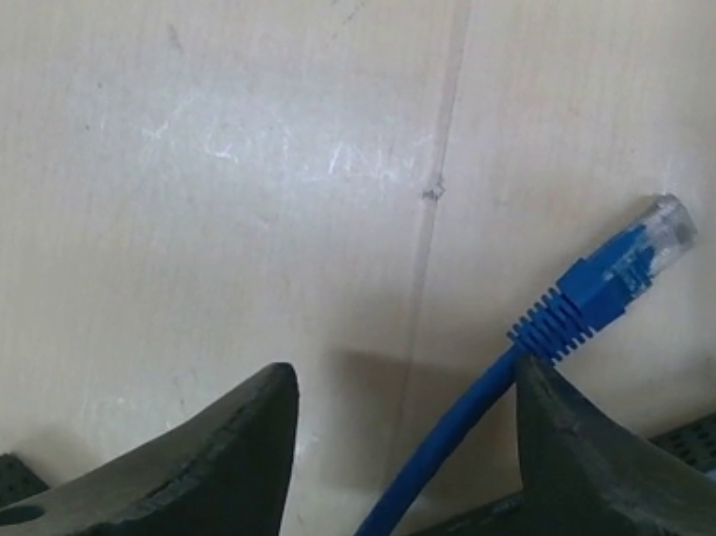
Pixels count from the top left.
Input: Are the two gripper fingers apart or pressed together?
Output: The two fingers are apart, with a wide gap between them.
Input: How far is the blue plug seen at <625, 266> from me, looking through this camera, in inches? Return JSON.
Output: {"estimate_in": 5.5}
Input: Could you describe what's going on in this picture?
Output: A blue network cable with a clear plastic connector lies on a pale, scratched surface that looks like wood. Two dark gripper fingers reach in from the bottom, and parts of dark objects with holes in them show at the lower edges.
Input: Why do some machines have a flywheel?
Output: A flywheel stores rotational energy and helps keep the machine's speed steady.
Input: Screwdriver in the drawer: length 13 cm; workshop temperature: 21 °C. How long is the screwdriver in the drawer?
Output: 13 cm
Input: How far does the spot at pixel <8, 213> lie from the point of view of this shot, in inches? Return JSON.
Output: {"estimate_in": 7.2}
Input: Give the depth of the spot at pixel <550, 221> relative to the camera. Measure in inches. Return JSON.
Output: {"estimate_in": 6.1}
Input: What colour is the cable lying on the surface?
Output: The cable is blue.
